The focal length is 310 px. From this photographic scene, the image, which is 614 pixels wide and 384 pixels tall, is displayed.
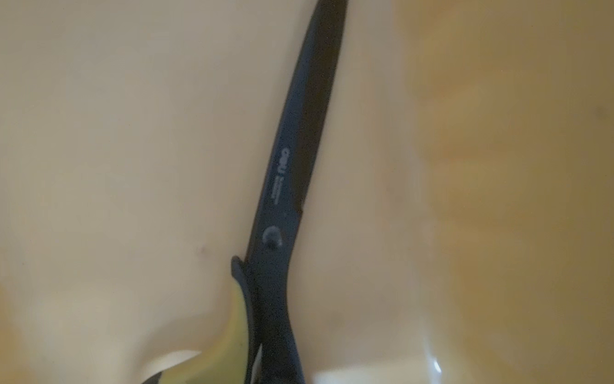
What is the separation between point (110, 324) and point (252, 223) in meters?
0.06

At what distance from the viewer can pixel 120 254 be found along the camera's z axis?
0.10 metres

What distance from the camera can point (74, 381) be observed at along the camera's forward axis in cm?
9.5

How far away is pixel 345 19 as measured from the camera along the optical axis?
9.6cm

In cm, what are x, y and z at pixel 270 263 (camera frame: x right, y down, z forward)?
(-1.2, 2.0, 9.2)

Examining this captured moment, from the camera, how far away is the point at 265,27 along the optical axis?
96 millimetres

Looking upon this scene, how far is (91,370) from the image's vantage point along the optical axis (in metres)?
0.10

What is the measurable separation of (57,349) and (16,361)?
0.01 meters

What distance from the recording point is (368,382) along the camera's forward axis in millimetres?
107

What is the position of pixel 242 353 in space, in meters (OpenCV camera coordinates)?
(-0.020, 0.047, 0.090)

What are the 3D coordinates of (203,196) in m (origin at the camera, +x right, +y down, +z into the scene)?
(-0.034, 0.001, 0.097)

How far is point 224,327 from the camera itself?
3.96 inches

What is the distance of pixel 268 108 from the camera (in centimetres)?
9.8

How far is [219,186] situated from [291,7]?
53 millimetres

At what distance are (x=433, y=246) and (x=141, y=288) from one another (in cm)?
9.7

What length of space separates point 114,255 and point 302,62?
0.08 m

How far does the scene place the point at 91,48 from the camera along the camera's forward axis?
9.1 centimetres

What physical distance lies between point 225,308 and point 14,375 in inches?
3.00
